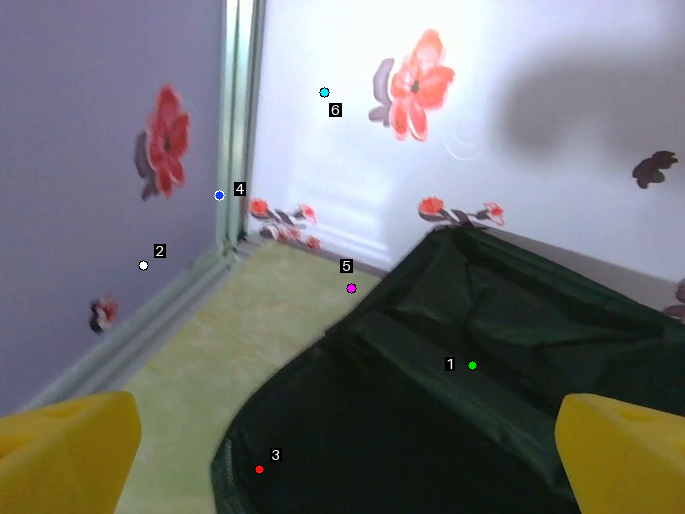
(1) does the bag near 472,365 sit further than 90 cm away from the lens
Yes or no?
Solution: no
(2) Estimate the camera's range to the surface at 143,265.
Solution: About 46.6 cm.
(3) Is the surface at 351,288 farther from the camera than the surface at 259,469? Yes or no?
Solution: yes
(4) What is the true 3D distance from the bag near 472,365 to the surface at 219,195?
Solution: About 39.1 cm, straight-line.
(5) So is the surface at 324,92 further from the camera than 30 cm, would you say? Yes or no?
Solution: yes
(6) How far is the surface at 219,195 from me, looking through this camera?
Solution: Around 57.0 cm.
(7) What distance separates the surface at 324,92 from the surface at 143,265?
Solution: I get 28.8 cm.
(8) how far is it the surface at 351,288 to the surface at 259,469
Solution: Looks like 29.5 cm.
